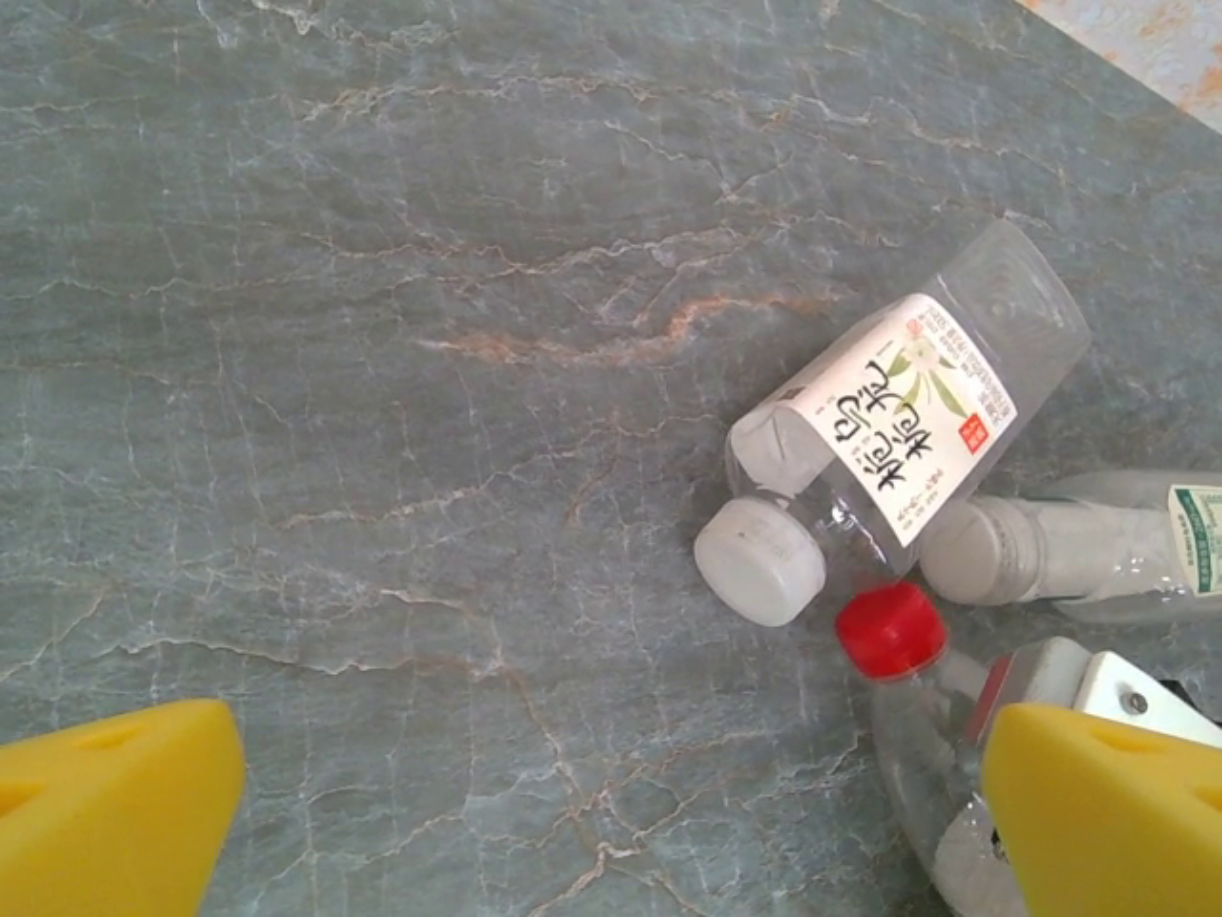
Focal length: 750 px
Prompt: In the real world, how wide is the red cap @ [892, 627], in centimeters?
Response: 3.4 centimeters

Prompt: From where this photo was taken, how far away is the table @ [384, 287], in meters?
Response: 0.237 meters

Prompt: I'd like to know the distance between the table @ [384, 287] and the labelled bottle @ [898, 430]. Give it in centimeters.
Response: 17.3 centimeters

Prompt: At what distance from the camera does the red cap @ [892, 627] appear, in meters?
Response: 0.249 meters

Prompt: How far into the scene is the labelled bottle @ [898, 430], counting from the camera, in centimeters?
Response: 24.7 centimeters

